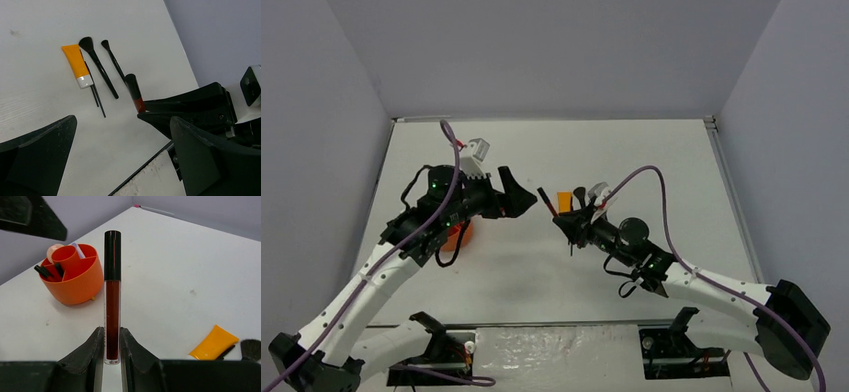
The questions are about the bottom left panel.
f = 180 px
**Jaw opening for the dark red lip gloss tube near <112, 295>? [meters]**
Roughly 0.012m.

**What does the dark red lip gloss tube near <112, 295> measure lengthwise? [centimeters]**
Roughly 10.5cm at its longest.

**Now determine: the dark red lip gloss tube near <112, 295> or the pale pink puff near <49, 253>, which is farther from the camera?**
It would be the pale pink puff.

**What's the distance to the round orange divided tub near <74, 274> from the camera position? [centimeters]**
The round orange divided tub near <74, 274> sits about 42.5cm away.

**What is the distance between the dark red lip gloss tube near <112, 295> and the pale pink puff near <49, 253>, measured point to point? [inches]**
It's about 14.7in.

